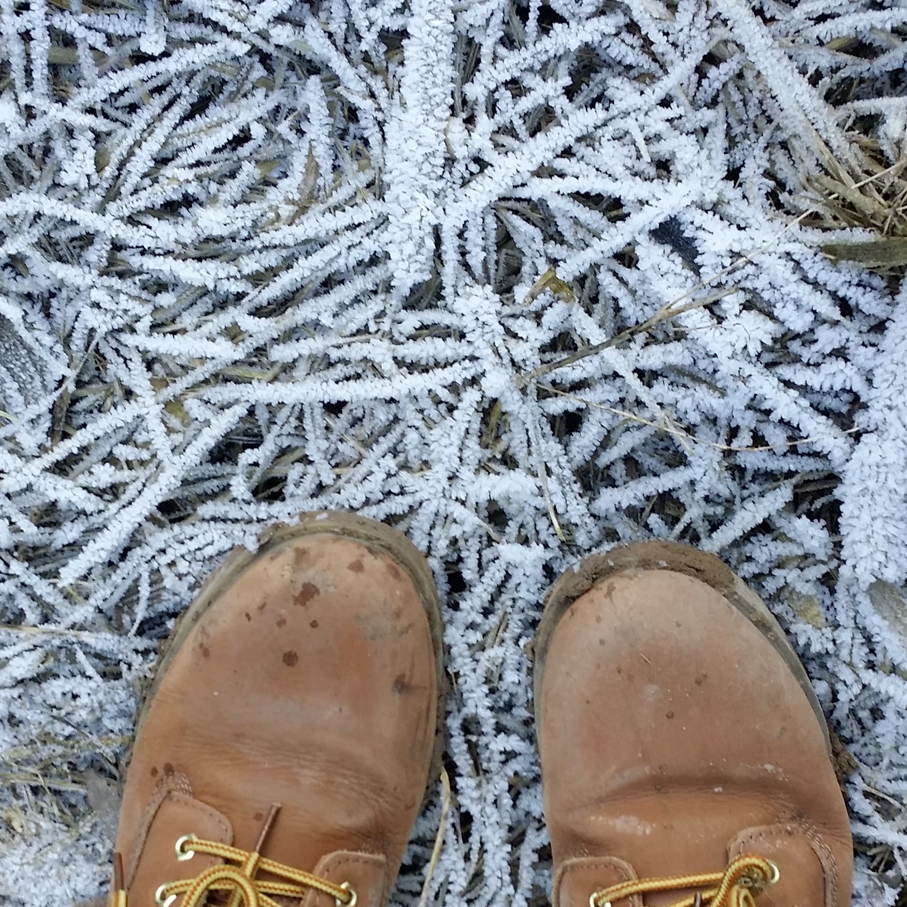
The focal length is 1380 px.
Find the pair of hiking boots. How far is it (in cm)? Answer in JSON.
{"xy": [627, 827], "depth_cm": 50.3}
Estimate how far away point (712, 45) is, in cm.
47.9
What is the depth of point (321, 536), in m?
0.507
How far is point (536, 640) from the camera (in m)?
0.519
